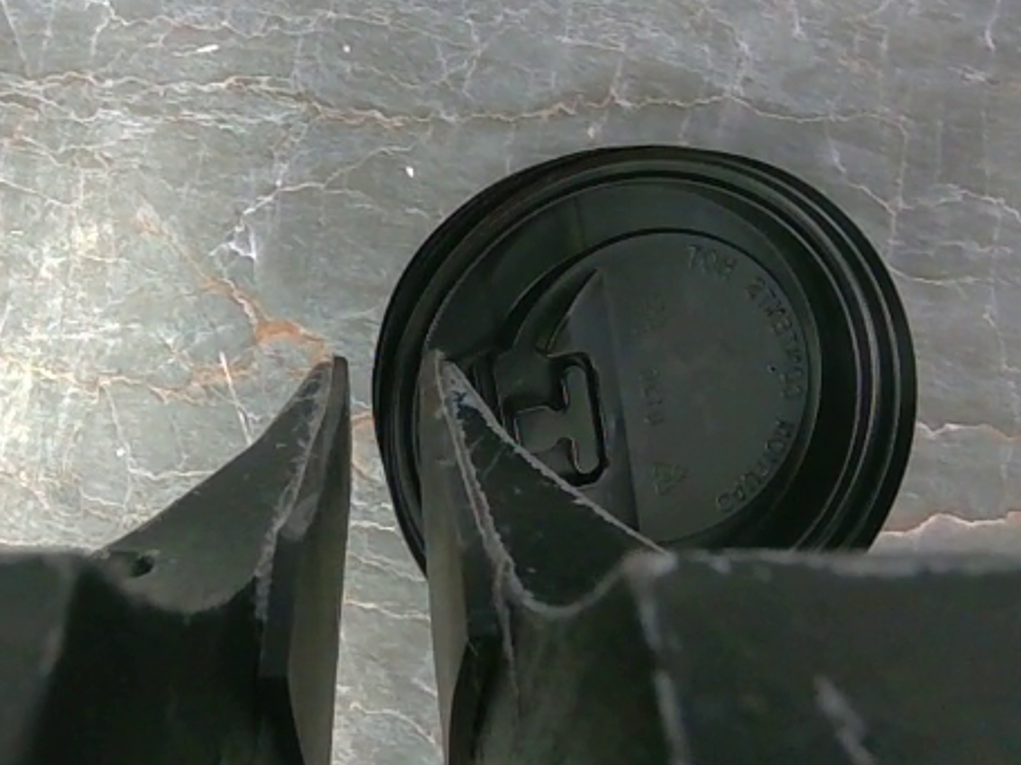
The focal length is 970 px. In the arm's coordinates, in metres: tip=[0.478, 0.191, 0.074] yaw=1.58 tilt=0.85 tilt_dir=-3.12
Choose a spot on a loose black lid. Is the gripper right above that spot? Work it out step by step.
Loose black lid: at (705, 348)
Going straight down, the gripper lands at: (389, 356)
Offset right in the picture ≈ 0.060 m
Offset up in the picture ≈ 0.001 m
Picture right, in the arm's axes = (cos(yaw), sin(yaw)) = (cos(1.58), sin(1.58)) = (-0.009, 1.000)
Picture up, in the arm's axes = (-sin(yaw), cos(yaw)) = (-1.000, -0.009)
Move = offset right × picture right + offset up × picture up = 0.060 × (-0.009, 1.000) + 0.001 × (-1.000, -0.009) = (-0.002, 0.060) m
New position = tip + move = (0.478, 0.191) + (-0.002, 0.060) = (0.476, 0.251) m
Length of the move = √((-0.002)² + 0.060²) = 0.060 m
Lined up (within 0.02 m)? 0.060 ≥ 0.02, so no
